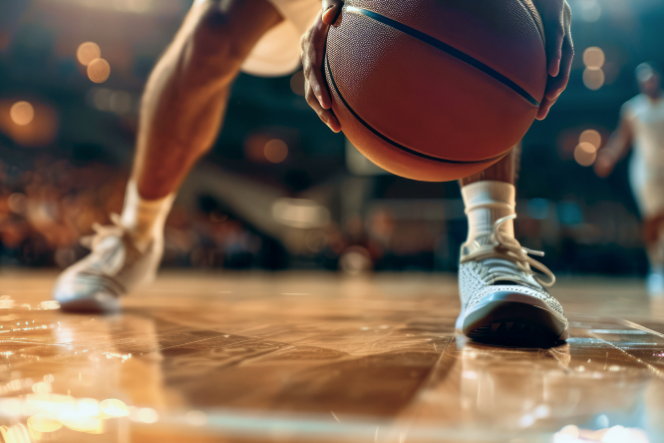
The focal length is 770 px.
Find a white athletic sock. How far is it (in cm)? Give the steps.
Pixel: (488, 207)
Edges: (472, 240), (496, 181)
Span in the image = sqrt((496 - 472)^2 + (240 - 181)^2) = 64 px
True span ≈ 8.0 cm
Distance = focal length * true span / span in the image = 770 * 8.0 / 64 = 96.2 cm
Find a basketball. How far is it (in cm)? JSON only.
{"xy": [436, 65], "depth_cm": 78.8}
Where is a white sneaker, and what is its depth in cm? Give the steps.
Pixel: (506, 294)
Edges: (472, 241), (541, 346)
Span in the image = sqrt((541 - 472)^2 + (346 - 241)^2) = 126 px
True span ≈ 13.2 cm
Distance = focal length * true span / span in the image = 770 * 13.2 / 126 = 80.7 cm
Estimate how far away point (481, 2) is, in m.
0.794
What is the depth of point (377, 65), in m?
0.804
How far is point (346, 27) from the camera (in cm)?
83.0
